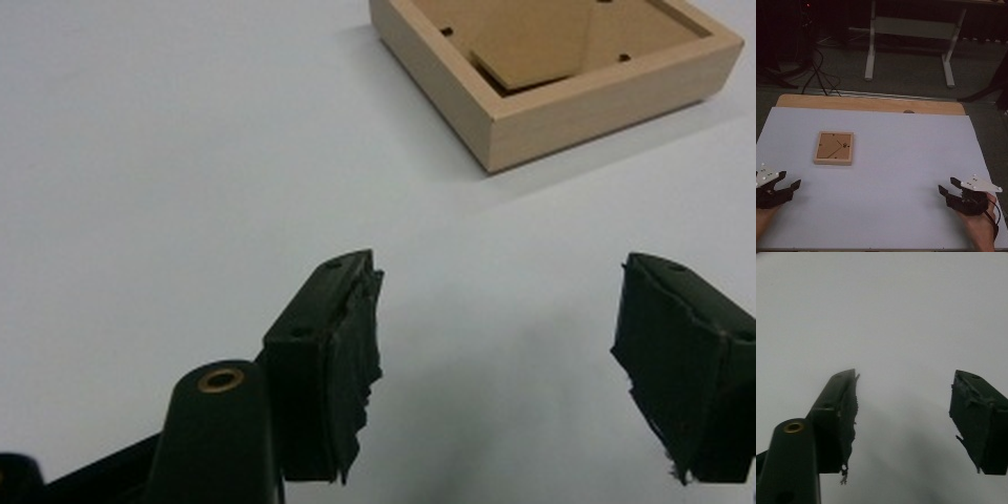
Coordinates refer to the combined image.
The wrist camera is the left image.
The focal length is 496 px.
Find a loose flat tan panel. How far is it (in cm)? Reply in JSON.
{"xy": [534, 53], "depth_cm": 19.3}
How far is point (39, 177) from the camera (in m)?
0.20
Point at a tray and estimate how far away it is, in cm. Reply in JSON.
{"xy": [606, 97], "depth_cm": 19.0}
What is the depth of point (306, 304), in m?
0.08
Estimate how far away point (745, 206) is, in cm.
19.0
